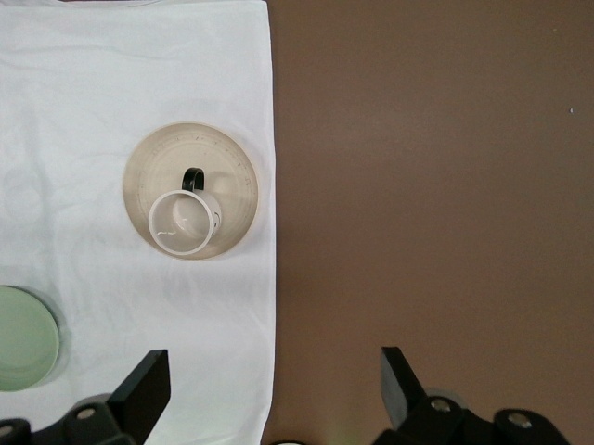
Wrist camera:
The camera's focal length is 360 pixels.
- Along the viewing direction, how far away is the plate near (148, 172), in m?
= 0.600
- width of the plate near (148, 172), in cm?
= 22.9
